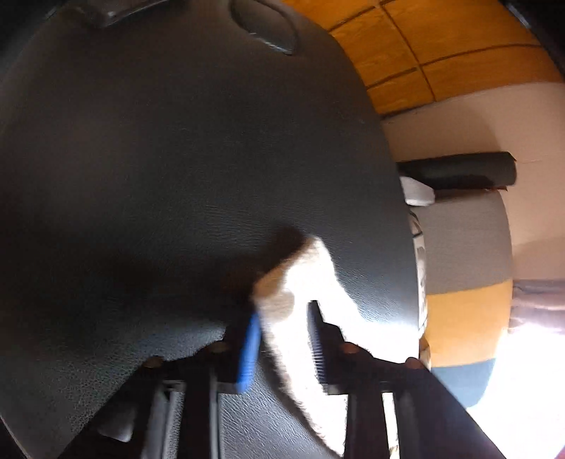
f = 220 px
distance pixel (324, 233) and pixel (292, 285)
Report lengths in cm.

6.7

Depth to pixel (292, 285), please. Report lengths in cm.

14.5

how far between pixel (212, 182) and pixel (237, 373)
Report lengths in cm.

10.8

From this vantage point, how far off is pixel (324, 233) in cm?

19.1

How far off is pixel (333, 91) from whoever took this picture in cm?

25.5

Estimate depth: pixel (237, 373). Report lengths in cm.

6.4

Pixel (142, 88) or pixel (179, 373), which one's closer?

pixel (179, 373)

